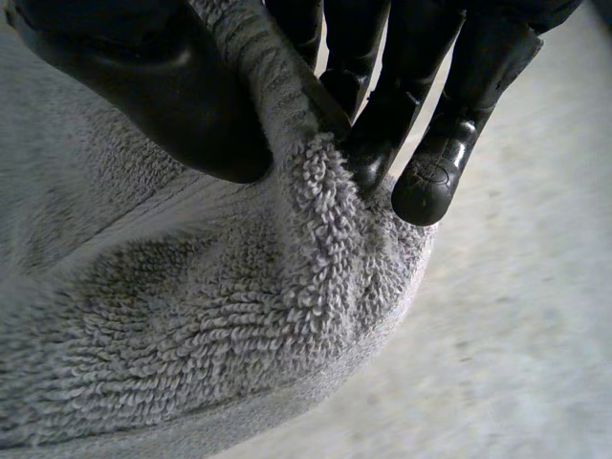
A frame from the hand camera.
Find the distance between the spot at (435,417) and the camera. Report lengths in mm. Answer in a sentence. The distance from the camera to the spot at (435,417) is 519 mm.
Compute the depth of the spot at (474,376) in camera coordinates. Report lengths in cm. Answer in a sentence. The spot at (474,376) is at a depth of 53.7 cm.
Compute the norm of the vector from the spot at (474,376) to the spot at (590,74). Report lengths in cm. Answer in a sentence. A string stretched from the spot at (474,376) to the spot at (590,74) would measure 58.7 cm.
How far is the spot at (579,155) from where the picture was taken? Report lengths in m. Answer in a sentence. From the viewpoint of this photo, the spot at (579,155) is 0.643 m away.
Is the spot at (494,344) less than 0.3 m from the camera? No.
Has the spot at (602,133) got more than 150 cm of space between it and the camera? No.
